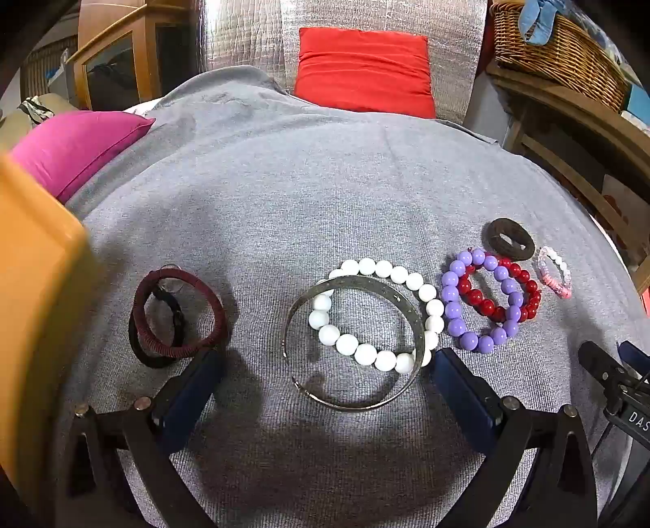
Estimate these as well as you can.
The distance between the lens and the spot at x=504, y=117 is sixty-three centimetres.
The camera is separated from the spot at x=205, y=260 by fourteen centimetres.
The estimated depth of the grey cloth at x=325, y=182 from the camera is twenty centimetres.
The camera's distance to the spot at x=154, y=305 comes out to twelve centimetres.
